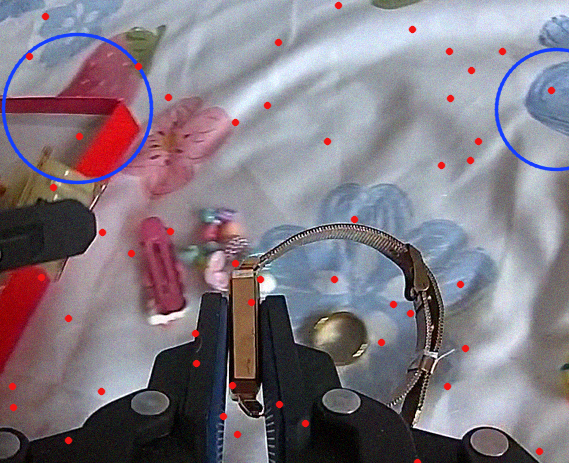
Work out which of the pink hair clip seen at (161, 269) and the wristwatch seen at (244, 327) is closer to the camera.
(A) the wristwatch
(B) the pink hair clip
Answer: (A)
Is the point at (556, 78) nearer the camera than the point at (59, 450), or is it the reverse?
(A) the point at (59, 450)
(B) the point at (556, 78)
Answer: (A)
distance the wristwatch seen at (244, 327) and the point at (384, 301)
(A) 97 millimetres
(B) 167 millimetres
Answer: (A)
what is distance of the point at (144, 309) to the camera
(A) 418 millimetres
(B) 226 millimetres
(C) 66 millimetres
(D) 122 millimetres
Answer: (B)
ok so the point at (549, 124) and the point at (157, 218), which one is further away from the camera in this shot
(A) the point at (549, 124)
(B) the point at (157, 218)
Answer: (B)
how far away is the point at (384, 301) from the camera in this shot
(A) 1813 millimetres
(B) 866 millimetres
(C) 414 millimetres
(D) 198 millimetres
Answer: (D)
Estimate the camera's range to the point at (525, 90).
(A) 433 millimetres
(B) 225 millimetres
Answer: (B)
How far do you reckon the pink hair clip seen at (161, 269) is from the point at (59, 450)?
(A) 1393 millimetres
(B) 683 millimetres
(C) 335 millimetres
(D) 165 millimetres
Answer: (D)
